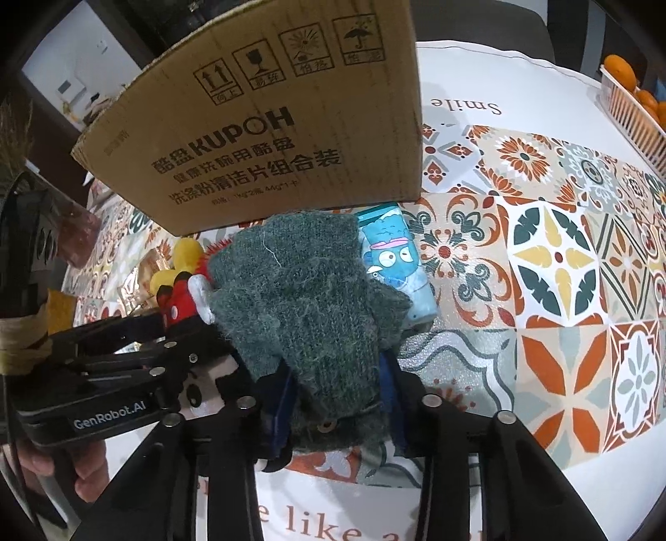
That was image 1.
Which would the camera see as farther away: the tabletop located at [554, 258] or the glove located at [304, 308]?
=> The tabletop.
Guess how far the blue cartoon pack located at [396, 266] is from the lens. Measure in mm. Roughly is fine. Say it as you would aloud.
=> One hundred thirty-two millimetres.
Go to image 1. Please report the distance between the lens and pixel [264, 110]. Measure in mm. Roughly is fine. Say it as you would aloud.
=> Ninety-nine millimetres.
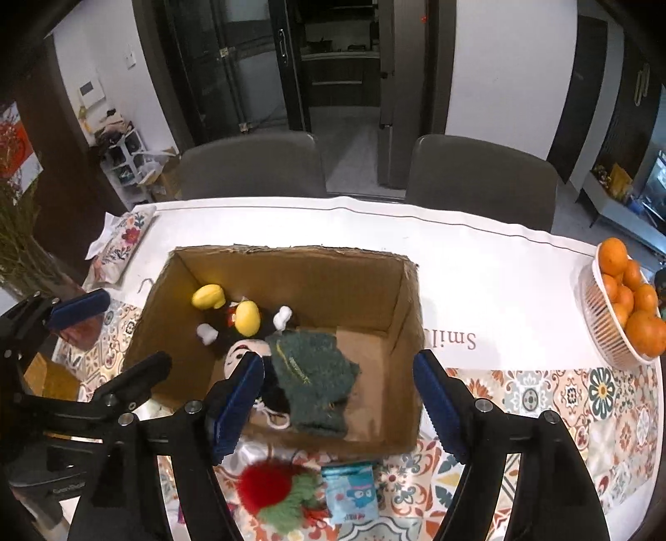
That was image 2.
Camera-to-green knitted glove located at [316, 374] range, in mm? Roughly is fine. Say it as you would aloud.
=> Two hundred forty-one millimetres.
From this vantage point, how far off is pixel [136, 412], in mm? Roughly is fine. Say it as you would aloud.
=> Two hundred sixty-nine millimetres.
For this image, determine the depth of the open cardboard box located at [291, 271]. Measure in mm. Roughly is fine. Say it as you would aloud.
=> Two hundred thirty millimetres.
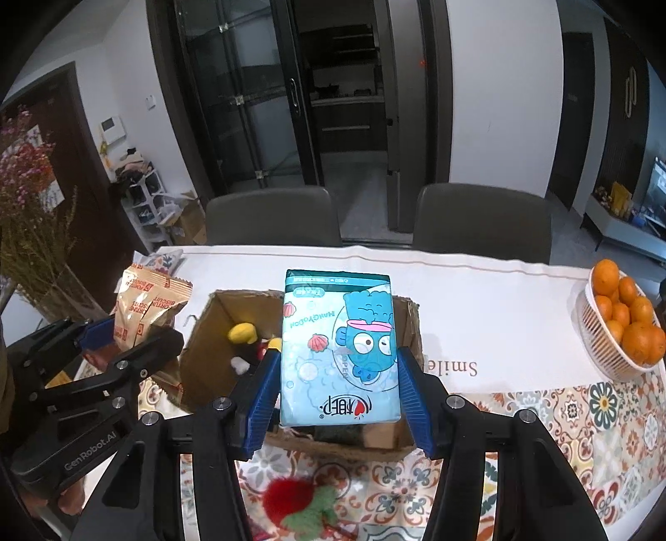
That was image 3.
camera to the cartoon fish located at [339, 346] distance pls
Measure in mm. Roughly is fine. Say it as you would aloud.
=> One hundred five millimetres.
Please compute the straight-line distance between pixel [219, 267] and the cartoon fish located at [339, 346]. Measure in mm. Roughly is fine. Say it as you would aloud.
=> Five hundred fifty-one millimetres.
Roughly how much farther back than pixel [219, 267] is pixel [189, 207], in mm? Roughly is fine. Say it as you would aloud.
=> Nine hundred twelve millimetres.
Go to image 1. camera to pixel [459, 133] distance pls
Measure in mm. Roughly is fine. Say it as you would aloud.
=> One hundred eighty-seven millimetres.
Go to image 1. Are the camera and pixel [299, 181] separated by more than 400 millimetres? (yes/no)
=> No.
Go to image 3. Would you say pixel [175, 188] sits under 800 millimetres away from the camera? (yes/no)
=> No.
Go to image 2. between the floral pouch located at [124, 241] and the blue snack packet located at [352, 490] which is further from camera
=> The floral pouch.
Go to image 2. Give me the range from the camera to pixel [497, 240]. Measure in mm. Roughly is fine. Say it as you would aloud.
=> Three hundred ninety-nine millimetres.
